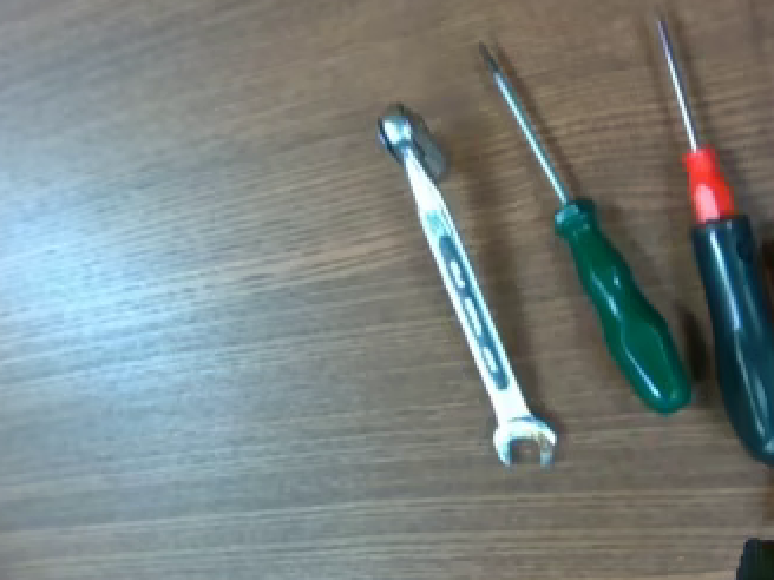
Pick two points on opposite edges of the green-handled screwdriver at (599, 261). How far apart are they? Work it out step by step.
Actual size ≈ 12.5 cm
Endpoints: (507, 77), (673, 410)
Apparent size = √((673 − 507)² + (410 − 77)²) = 372 px
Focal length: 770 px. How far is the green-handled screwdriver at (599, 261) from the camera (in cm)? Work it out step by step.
Depth = focal length × actual size ÷ apparent size = 770 × 12.5 ÷ 372 = 25.9 cm
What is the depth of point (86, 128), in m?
0.320
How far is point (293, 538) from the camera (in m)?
0.290
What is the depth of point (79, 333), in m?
0.320
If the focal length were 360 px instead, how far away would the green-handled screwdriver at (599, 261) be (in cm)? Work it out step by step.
Depth = focal length × actual size ÷ apparent size = 360 × 12.5 ÷ 372 = 12.1 cm
